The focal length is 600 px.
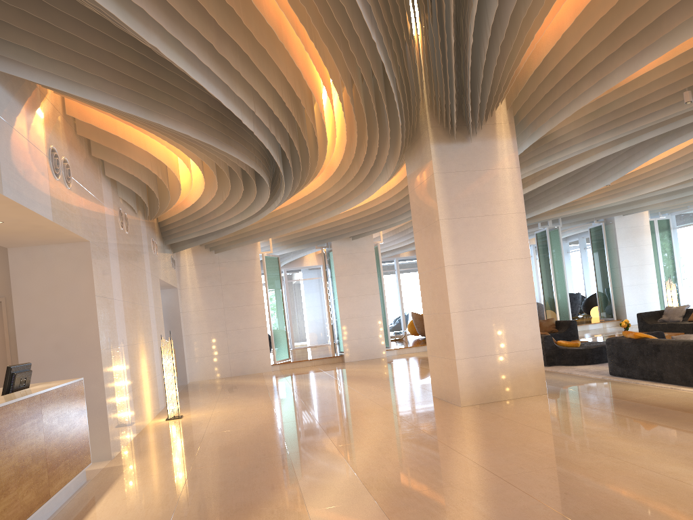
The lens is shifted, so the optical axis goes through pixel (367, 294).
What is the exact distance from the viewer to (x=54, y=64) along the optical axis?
15.9 feet

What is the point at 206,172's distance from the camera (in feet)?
37.8

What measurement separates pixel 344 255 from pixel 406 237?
3.09 meters

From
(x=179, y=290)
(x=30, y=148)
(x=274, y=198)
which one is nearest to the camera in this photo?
(x=30, y=148)

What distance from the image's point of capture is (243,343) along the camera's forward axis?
17.1 meters

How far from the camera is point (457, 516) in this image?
3.91m

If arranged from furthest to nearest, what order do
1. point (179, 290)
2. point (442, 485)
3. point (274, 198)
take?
point (179, 290), point (274, 198), point (442, 485)

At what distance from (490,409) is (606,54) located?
422 cm

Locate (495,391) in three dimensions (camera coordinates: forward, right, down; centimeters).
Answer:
(804, 172, 130)

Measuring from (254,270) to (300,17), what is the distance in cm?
1246

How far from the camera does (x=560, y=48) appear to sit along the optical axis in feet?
21.0

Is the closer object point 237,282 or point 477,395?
point 477,395

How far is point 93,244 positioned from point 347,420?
3.87m

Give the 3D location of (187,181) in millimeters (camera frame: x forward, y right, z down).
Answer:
(11420, -3428, -2159)

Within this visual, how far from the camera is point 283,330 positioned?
59.0 feet

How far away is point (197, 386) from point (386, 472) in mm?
10861

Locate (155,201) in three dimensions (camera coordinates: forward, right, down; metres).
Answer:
(11.59, -4.08, -1.80)

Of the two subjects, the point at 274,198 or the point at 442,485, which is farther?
the point at 274,198

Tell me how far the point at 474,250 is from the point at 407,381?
13.0 ft

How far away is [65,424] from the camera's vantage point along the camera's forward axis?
18.1ft

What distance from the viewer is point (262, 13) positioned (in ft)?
16.2

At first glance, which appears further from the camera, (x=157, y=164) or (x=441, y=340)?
(x=157, y=164)

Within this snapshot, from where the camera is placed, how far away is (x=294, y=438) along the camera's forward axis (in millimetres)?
7118
